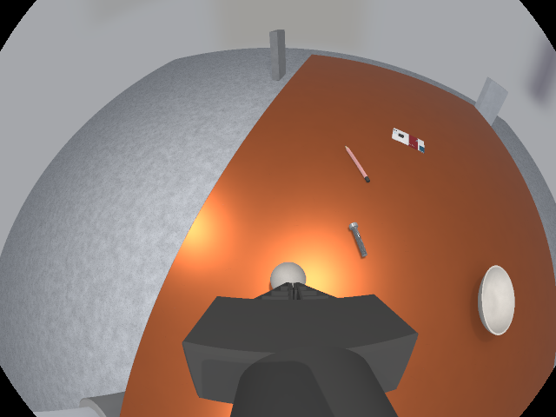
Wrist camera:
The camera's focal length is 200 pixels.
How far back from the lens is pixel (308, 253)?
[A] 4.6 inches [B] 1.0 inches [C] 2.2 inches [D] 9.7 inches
[D] 9.7 inches

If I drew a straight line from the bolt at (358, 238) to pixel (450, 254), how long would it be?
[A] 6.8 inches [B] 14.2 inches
[A] 6.8 inches

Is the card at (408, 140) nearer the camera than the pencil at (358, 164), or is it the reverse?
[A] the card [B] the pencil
[B] the pencil

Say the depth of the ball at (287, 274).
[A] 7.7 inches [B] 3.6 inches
[A] 7.7 inches

